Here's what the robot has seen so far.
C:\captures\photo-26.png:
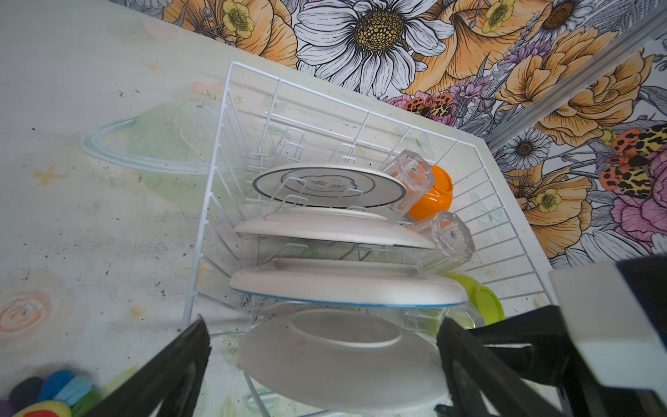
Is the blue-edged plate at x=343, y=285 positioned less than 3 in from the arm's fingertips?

yes

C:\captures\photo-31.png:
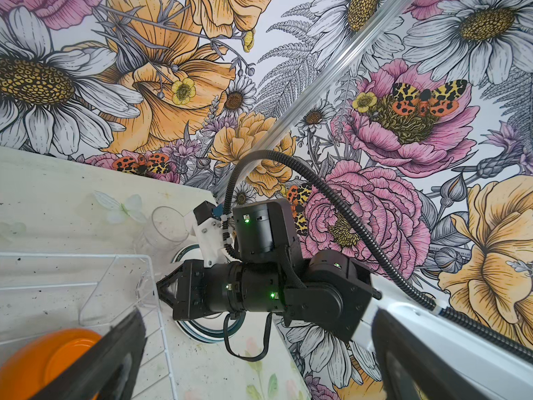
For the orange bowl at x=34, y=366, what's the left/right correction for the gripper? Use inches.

left 8.7 in

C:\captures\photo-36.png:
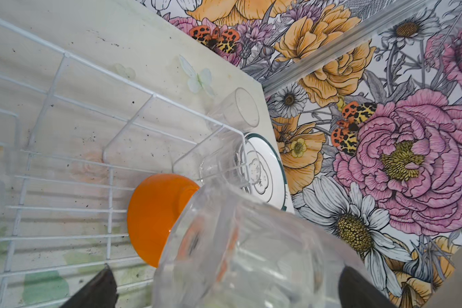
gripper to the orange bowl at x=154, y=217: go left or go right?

left

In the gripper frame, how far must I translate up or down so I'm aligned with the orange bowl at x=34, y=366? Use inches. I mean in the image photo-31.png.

down 6.2 in

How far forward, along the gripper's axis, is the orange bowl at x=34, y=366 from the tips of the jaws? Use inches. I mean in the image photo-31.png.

roughly 2.9 in

